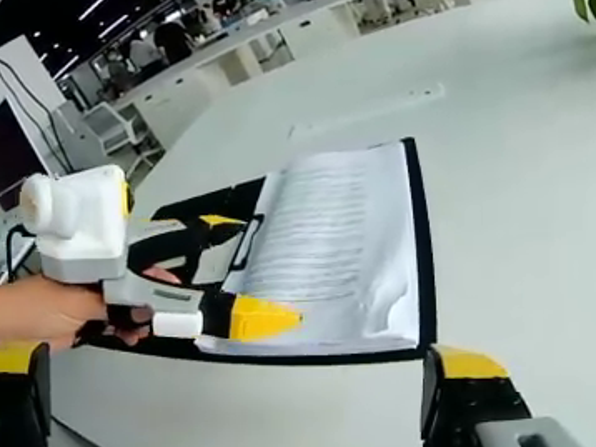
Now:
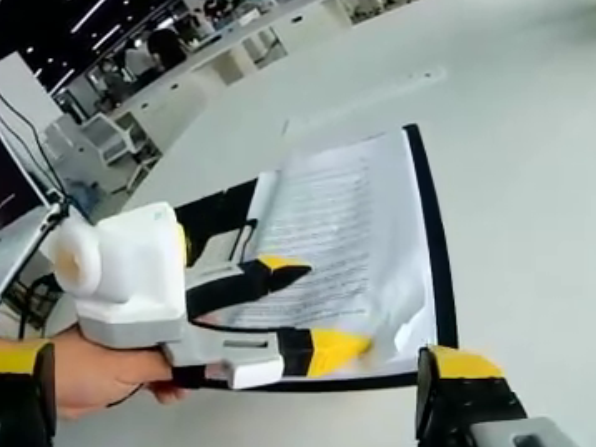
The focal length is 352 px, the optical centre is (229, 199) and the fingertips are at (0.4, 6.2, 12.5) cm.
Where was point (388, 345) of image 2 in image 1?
[376, 325]
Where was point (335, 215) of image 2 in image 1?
[332, 211]
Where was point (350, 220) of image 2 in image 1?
[346, 217]
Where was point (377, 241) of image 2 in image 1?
[369, 237]
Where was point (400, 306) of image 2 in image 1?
[384, 293]
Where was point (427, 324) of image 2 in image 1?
[409, 311]
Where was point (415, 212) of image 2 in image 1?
[405, 214]
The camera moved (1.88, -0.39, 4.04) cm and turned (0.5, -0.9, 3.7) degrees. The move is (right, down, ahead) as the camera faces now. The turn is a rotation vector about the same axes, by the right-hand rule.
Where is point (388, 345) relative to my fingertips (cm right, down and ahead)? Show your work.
Match in image 1: (376, 325)
Lens distortion: too large to triangulate
Estimated depth: about 20.1 cm
Right of the camera: about 10.5 cm
Down from the camera: about 9.6 cm
Offset = (right, down, depth) - fingertips = (10.5, 9.6, 20.1) - (0.4, 6.2, 12.5) = (10.1, 3.4, 7.6) cm
Between the fingers? no
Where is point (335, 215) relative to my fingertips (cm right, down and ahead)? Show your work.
Match in image 1: (332, 211)
Lens distortion: small
Corrected for the turn = (332, 211) rotated by (-0.5, 0.9, -3.7) degrees = (339, 207)
Parallax in y = 207 - 215 = -8 px, too small to triangulate
Estimated depth: about 34.3 cm
Right of the camera: about 10.7 cm
Down from the camera: about 1.7 cm
Offset = (right, down, depth) - fingertips = (10.7, 1.7, 34.3) - (0.4, 6.2, 12.5) = (10.3, -4.5, 21.8) cm
Between the fingers? no
